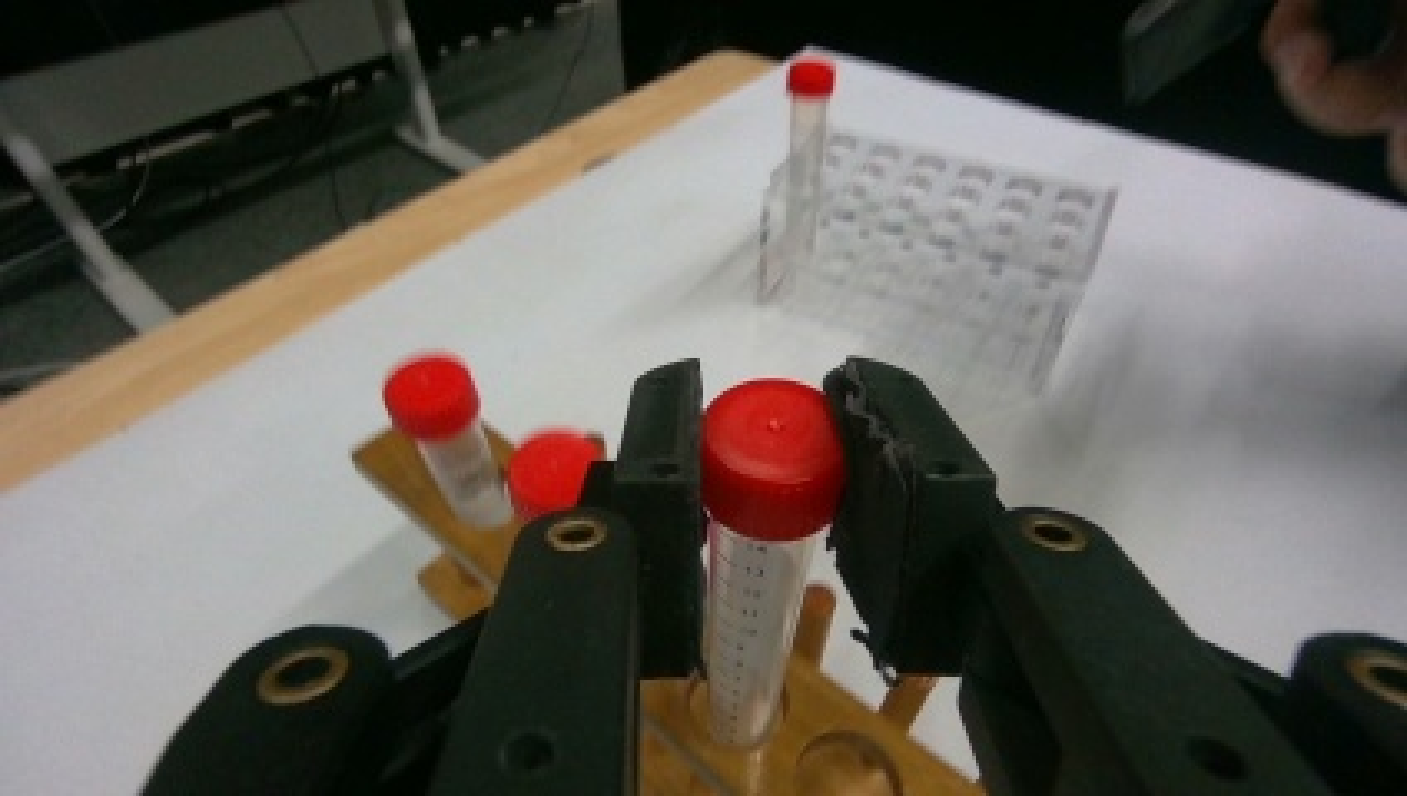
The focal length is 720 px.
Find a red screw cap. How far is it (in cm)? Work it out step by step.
Position in the image: (774, 459)
Opposite edges: (773, 379), (773, 538)
Span in pixels = 538 − 379 = 159 px
Real span ≈ 2.0 cm
Depth = focal length × real span / span in pixels = 720 × 2.0 / 159 = 9.1 cm
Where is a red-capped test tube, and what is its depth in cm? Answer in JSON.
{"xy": [426, 393], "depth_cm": 16.9}
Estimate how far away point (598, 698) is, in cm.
5.1
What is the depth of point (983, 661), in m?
0.073
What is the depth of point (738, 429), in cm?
8.6
